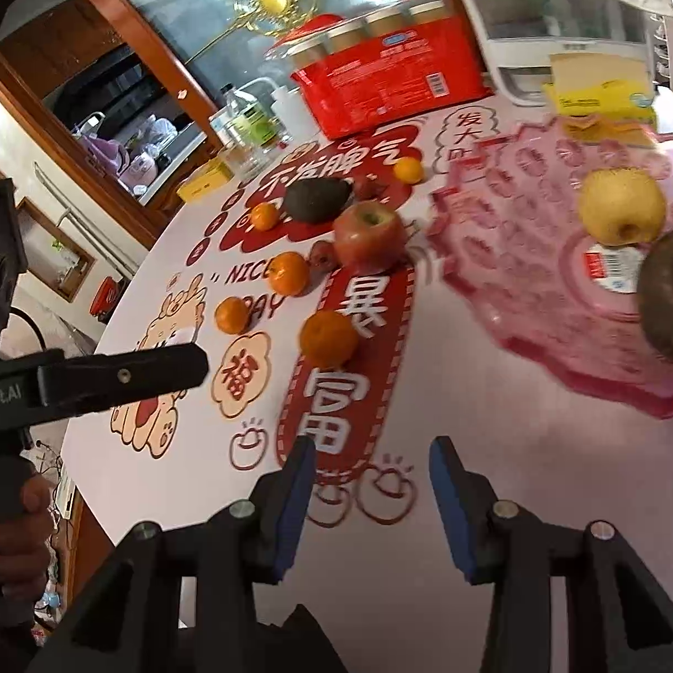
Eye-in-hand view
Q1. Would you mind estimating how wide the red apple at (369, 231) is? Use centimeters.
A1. 6.1cm.

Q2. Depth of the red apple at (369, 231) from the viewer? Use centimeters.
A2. 25.7cm.

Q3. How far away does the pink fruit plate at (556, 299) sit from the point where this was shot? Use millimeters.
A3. 203mm.

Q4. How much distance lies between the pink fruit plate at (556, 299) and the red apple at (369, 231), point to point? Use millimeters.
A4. 151mm.

